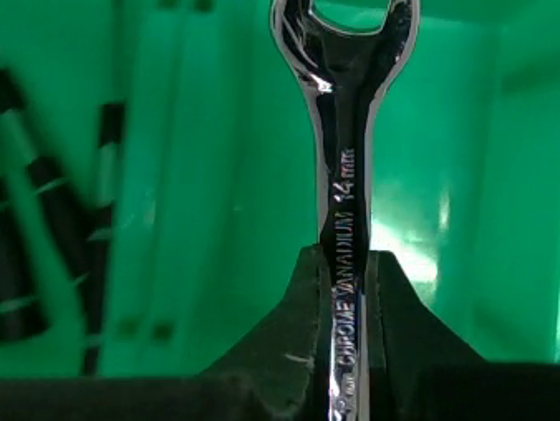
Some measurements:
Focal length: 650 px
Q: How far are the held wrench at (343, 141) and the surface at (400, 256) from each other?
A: 133 millimeters
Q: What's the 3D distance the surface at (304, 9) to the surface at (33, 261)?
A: 170 millimeters
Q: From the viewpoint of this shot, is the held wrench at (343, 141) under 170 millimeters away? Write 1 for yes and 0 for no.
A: 1
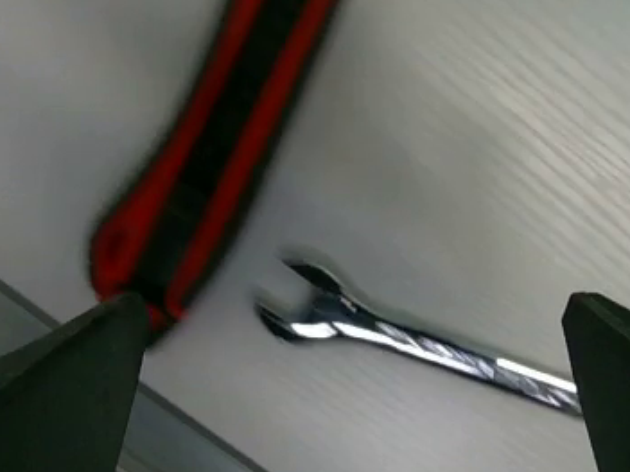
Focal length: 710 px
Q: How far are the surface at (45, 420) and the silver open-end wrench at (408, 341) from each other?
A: 139 millimeters
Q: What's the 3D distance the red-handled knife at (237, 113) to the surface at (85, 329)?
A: 94 millimeters
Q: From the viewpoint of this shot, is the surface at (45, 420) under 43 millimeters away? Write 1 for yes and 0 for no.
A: 0
